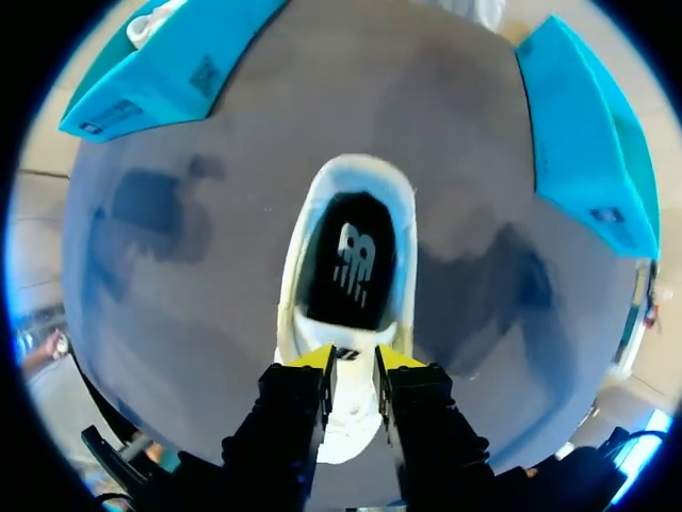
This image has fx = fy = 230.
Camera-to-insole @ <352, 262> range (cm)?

Roughly 16.5 centimeters from the viewpoint.

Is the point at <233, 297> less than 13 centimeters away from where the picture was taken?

no

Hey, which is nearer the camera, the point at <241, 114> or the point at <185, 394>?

Closer: the point at <241, 114>

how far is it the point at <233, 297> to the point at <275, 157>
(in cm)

roughly 14.5 centimeters

